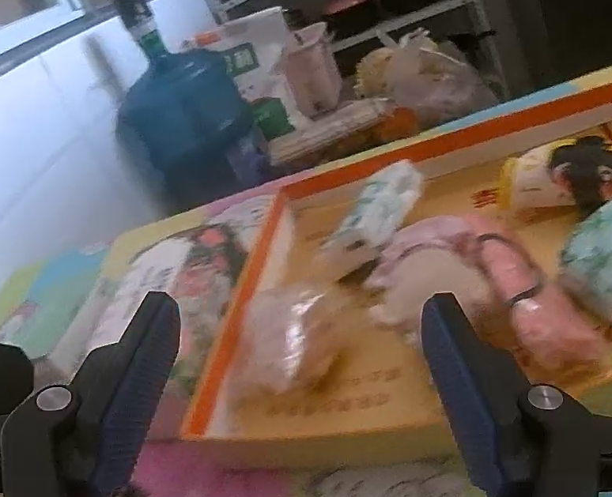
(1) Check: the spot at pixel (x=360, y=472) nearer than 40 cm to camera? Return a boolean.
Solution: true
